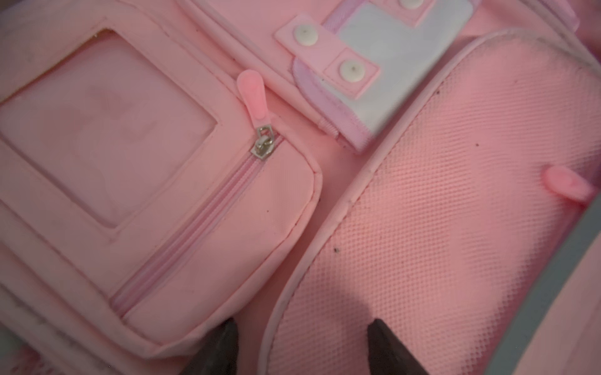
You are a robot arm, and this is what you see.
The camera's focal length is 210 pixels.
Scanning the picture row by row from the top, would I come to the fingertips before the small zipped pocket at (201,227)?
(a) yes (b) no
(b) no
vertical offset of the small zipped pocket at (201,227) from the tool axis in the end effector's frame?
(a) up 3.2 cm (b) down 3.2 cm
(a) up 3.2 cm
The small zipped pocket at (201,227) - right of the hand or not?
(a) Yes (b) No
(b) No
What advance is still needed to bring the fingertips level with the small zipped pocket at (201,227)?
1.5 cm
